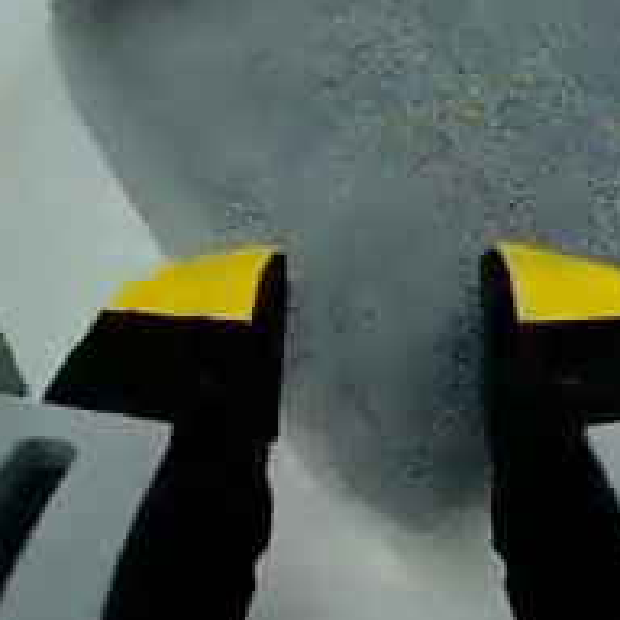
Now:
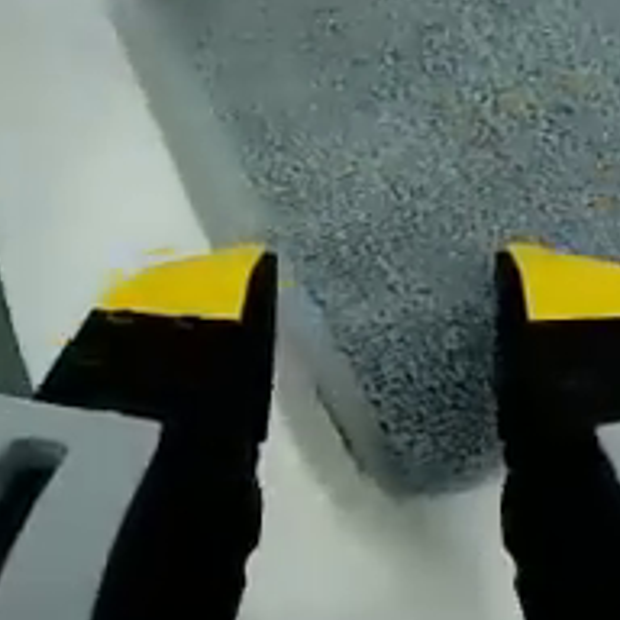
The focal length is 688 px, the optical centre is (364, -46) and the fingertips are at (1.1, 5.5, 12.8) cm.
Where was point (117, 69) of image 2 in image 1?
[88, 156]
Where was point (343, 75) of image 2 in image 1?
[286, 116]
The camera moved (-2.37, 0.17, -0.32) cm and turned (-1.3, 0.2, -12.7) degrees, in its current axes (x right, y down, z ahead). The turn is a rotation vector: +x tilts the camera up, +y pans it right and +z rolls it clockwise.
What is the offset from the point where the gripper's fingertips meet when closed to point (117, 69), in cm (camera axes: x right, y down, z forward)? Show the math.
In image 1: (88, 156)
Lens distortion: too large to triangulate
Estimated depth ≈ 19.8 cm
Right of the camera ≈ -7.5 cm
Down from the camera ≈ 3.5 cm
Offset = (right, down, depth) - fingertips = (-7.5, 3.5, 19.8) - (1.1, 5.5, 12.8) = (-8.6, -2.0, 7.0) cm
Between the fingers? no
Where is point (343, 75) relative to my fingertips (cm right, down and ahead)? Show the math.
In image 1: (286, 116)
Lens distortion: small
Without the rotation = (286, 116) rotated by (1.3, -0.2, 12.7) degrees = (252, 79)
Parallax in x = 252 - 343 = -91 px
Pixels from centre = 252 - 364 = -112 px
Depth = (focal length * move right - pixels from centre * move ahead) / parallax = (688 * (-2.37) - (-112) * (-0.32)) / (-91) = (-1630.56 - 35.84) / (-91) = -1666.4 / (-91) = 18.3 cm
Right of the camera = (x - centre x) * depth / focal length = (343 - 364) * 18.3 / 688 = -0.6 cm
Down from the camera = (y - centre y) * depth / focal length = (75 - (-46)) * 18.3 / 688 = 3.2 cm
Offset = (right, down, depth) - fingertips = (-0.6, 3.2, 18.3) - (1.1, 5.5, 12.8) = (-1.7, -2.3, 5.5) cm
Between the fingers? no
